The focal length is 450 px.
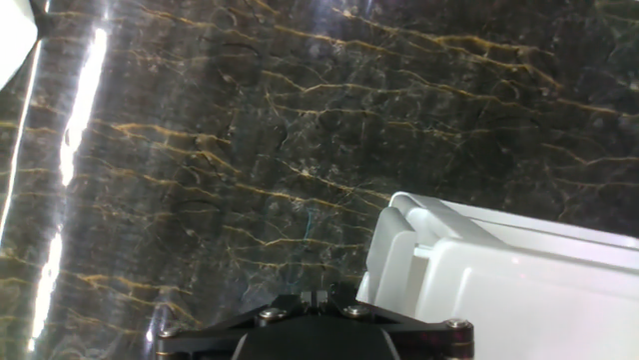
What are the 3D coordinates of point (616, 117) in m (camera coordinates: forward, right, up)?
(0.396, 0.257, 0.051)

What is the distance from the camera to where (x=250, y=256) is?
42.0 centimetres

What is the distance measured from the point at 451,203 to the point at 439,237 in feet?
0.54

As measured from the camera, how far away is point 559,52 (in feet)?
1.29

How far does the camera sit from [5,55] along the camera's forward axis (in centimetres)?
40.7

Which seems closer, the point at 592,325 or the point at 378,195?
the point at 592,325

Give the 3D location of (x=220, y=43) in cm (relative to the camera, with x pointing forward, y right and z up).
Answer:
(40.5, -9.2, 11.8)

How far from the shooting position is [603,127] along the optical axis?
39.7cm

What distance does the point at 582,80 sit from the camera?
395 mm

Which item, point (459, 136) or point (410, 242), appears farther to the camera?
point (459, 136)

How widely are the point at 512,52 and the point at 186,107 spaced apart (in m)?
0.29

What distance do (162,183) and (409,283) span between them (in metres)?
0.28

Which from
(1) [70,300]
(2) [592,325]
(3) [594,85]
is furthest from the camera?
(1) [70,300]

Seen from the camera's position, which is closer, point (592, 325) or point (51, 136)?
point (592, 325)

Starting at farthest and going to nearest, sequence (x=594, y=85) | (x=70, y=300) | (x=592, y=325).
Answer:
(x=70, y=300), (x=594, y=85), (x=592, y=325)

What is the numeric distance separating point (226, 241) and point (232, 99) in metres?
0.13

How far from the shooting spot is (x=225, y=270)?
16.62 inches

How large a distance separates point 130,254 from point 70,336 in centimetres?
10.1

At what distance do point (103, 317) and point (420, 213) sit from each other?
321 mm

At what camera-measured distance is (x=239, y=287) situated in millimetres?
423

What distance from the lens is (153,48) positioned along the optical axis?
0.41 metres

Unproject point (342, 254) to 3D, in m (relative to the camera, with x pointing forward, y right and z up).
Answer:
(0.416, 0.019, -0.073)

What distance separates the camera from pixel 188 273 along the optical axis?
16.69 inches
